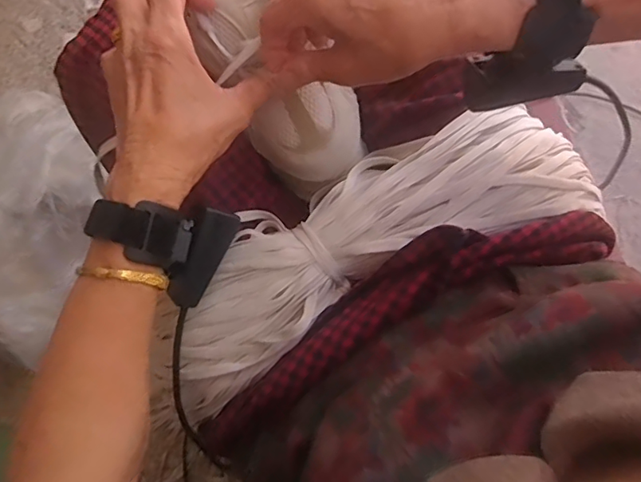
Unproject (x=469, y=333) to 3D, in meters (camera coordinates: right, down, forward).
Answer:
(0.091, 0.057, 0.316)

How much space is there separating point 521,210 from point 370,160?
0.12 meters

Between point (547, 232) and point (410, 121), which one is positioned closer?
point (547, 232)

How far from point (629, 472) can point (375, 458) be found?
4.00 inches

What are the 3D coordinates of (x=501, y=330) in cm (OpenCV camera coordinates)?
(9.1, 4.5, 26.2)

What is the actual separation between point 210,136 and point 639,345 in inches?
10.22

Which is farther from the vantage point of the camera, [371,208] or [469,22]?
[371,208]

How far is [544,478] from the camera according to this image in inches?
7.86

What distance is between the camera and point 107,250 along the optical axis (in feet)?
0.97

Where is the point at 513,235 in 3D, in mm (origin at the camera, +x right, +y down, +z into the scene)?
(130, -4, 350)

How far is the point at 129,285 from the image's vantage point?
294 mm

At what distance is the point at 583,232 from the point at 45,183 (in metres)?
0.62

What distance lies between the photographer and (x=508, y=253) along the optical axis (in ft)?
1.17

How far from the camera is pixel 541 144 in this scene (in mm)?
391

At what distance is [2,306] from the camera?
63.1 centimetres

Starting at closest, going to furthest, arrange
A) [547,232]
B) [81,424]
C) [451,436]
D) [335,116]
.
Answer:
[451,436], [81,424], [547,232], [335,116]

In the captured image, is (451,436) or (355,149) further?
(355,149)

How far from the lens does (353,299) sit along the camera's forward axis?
1.180 ft

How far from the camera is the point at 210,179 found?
0.41m

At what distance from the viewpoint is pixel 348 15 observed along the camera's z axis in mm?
290

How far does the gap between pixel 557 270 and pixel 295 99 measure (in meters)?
0.23

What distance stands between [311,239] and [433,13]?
0.552 ft

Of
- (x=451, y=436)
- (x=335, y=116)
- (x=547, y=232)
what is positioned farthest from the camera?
(x=335, y=116)
